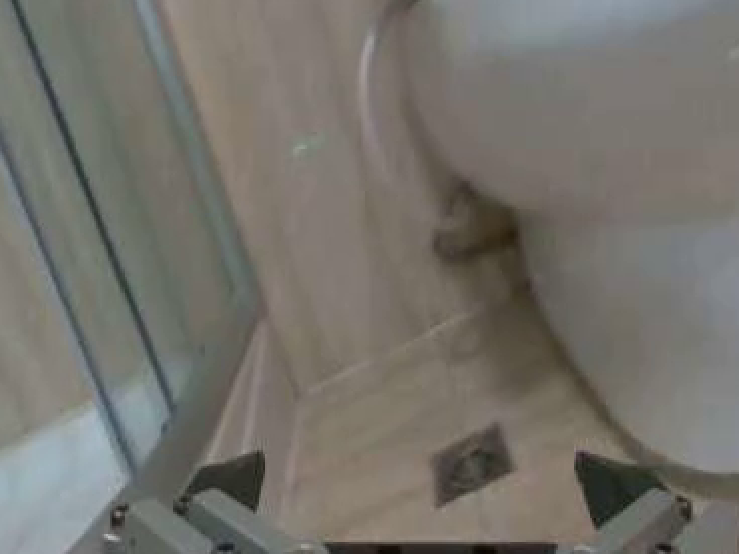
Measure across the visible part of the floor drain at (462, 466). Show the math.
Real size ≈ 9.8 cm
Endpoints: (434, 480), (507, 446)
Size in the image = sqrt((507 - 434)^2 + (480 - 446)^2) = 81 px
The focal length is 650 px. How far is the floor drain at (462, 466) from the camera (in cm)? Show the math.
Depth = focal length * real size / size in the image = 650 * 9.8 / 81 = 78.6 cm
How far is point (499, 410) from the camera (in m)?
0.894
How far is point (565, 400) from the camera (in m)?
0.846
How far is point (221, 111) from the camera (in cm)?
109.4
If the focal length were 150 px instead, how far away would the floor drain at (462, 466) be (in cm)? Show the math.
Depth = focal length * real size / size in the image = 150 * 9.8 / 81 = 18.1 cm
